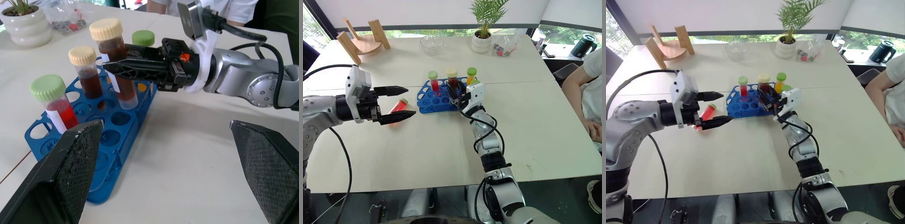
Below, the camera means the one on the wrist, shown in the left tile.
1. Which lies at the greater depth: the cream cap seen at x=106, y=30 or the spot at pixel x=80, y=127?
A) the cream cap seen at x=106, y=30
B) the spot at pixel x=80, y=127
A
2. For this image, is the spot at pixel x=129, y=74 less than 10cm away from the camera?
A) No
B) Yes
A
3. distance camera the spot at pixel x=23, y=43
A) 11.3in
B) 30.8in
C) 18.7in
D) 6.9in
C
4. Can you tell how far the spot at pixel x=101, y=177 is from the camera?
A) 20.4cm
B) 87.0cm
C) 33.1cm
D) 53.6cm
A
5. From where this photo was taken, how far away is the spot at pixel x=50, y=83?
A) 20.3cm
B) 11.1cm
A
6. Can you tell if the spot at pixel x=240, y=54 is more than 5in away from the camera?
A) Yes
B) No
A
